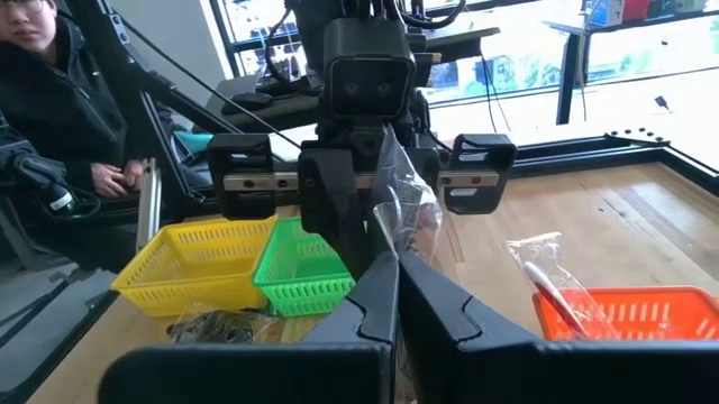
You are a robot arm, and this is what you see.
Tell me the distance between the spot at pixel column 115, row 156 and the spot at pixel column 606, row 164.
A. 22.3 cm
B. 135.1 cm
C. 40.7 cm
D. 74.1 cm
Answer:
B. 135.1 cm
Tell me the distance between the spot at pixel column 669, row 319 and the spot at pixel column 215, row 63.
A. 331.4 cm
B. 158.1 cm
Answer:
A. 331.4 cm
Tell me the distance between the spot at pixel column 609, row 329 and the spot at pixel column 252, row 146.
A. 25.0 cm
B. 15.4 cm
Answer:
A. 25.0 cm
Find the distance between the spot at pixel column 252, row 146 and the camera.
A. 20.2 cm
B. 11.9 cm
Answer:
A. 20.2 cm
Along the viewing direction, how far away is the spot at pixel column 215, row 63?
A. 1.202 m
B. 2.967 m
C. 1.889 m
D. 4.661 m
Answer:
B. 2.967 m
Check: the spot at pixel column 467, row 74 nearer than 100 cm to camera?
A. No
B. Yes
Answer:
A. No
